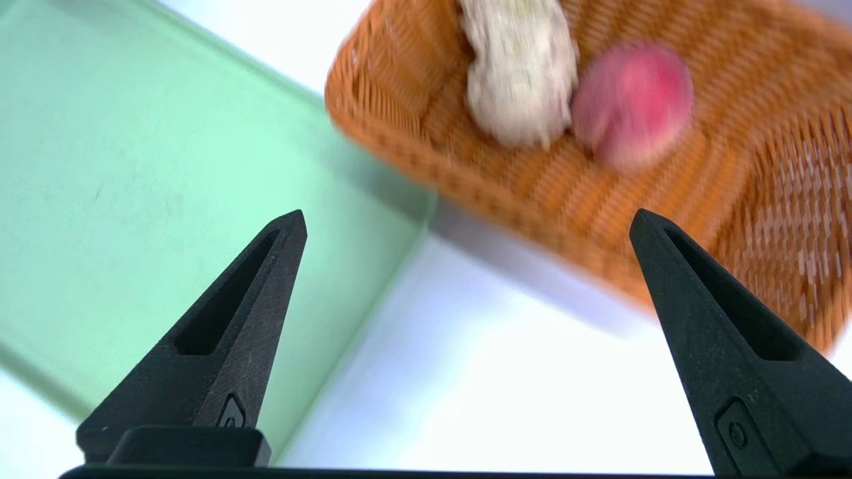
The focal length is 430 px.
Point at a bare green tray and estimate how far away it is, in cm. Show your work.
Location: (167, 145)
Edges: (47, 397), (246, 57)
Size in the image = √((246 − 47)² + (397 − 57)²) = 394 px
Actual size ≈ 27.3 cm
Depth = focal length × actual size / size in the image = 430 × 27.3 / 394 = 29.8 cm
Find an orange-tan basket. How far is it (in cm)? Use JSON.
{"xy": [749, 185], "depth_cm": 29.7}
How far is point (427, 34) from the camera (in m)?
0.281
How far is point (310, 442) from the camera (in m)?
0.281
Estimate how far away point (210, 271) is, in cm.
30.0
